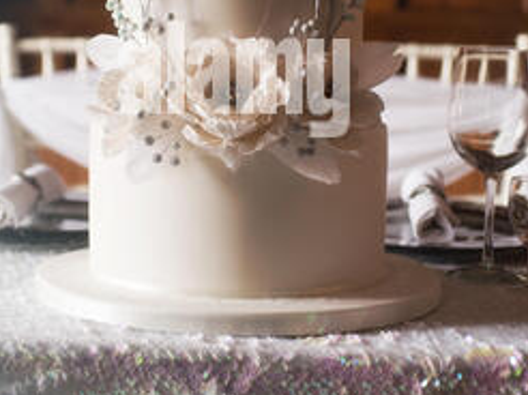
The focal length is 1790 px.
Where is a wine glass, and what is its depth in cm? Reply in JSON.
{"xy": [492, 127], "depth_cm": 165.7}
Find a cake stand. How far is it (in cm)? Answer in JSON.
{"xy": [239, 314], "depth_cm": 140.4}
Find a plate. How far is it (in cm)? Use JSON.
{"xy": [33, 230], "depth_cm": 176.7}
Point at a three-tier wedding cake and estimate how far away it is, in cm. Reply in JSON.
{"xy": [213, 153], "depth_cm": 143.6}
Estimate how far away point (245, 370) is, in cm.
135.1
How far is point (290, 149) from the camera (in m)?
1.440
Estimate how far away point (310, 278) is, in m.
1.462
